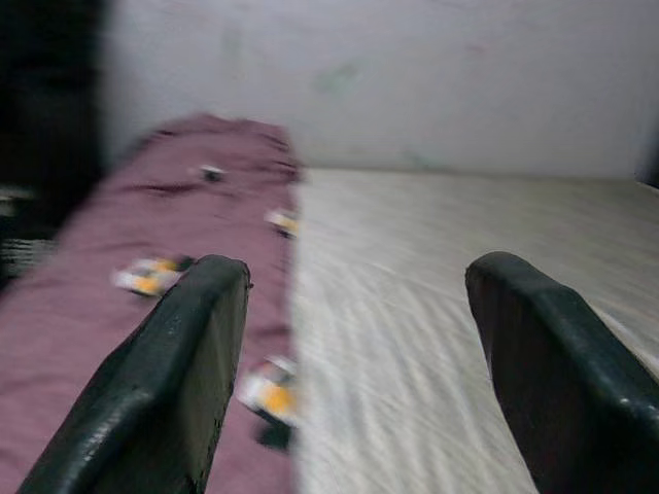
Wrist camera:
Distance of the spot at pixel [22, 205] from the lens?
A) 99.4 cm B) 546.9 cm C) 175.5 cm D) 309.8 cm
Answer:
A) 99.4 cm
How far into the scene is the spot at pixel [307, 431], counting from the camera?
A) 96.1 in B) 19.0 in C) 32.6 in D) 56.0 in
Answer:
B) 19.0 in
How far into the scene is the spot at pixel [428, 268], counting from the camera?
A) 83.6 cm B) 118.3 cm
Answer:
A) 83.6 cm
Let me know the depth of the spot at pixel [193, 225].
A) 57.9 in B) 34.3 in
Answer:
B) 34.3 in
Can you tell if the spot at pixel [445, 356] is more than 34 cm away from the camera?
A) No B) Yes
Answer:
B) Yes
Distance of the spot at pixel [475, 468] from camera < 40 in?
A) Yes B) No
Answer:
A) Yes
